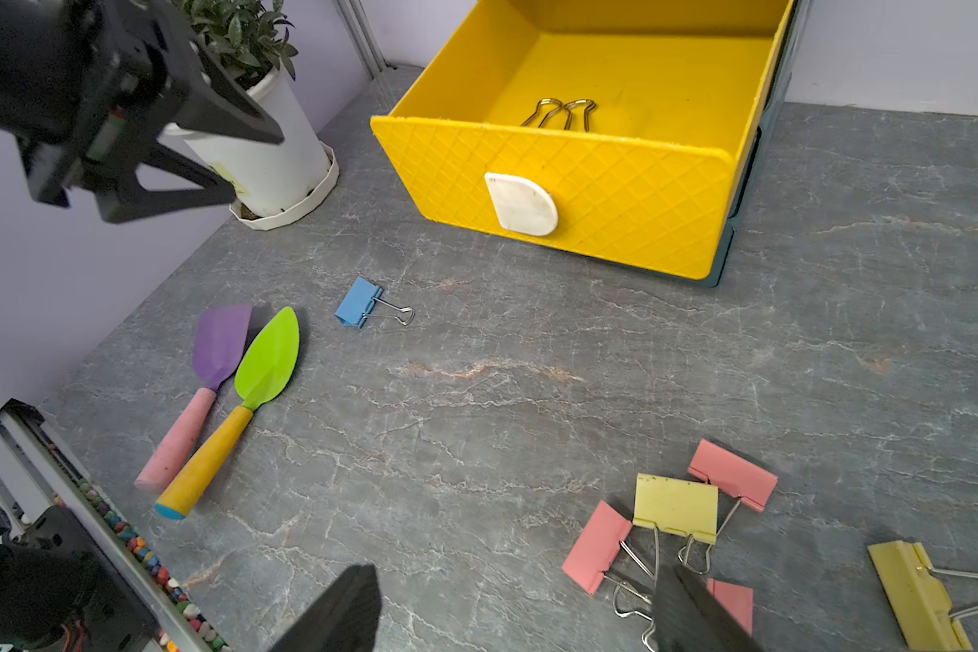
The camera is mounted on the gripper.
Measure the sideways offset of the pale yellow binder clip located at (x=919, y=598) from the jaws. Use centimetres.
right: 22.4
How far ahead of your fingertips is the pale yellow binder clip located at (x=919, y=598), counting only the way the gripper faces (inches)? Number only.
3.4
